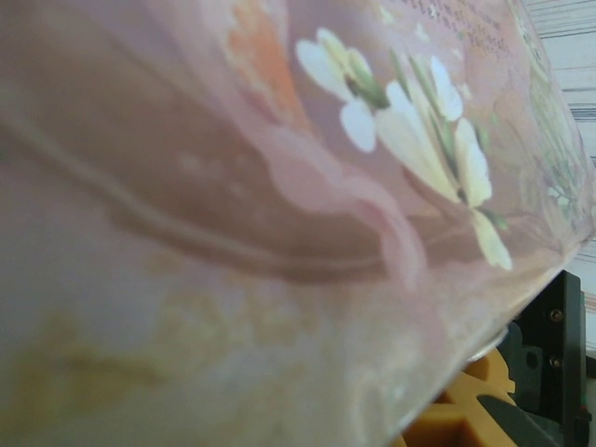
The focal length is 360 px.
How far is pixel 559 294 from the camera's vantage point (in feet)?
0.404

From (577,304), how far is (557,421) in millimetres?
39

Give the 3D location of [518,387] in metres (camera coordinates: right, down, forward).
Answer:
(0.070, 0.052, 0.112)

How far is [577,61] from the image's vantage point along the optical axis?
1.654 feet

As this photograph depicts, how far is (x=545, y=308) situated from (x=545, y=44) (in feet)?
1.847

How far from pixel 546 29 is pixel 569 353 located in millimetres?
578

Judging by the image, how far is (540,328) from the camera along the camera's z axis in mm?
124

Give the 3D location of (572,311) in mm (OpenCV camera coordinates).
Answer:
(95, 31, 122)

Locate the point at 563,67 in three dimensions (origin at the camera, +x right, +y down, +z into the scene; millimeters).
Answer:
(387, -221, 516)

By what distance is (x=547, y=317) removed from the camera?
124 mm

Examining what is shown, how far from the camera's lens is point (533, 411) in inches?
4.45

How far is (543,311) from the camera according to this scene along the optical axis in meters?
0.125

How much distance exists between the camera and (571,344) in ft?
0.390

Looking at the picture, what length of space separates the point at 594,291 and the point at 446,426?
70.1 cm

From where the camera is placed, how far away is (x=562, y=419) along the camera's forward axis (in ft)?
0.376

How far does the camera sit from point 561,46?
51.1 centimetres
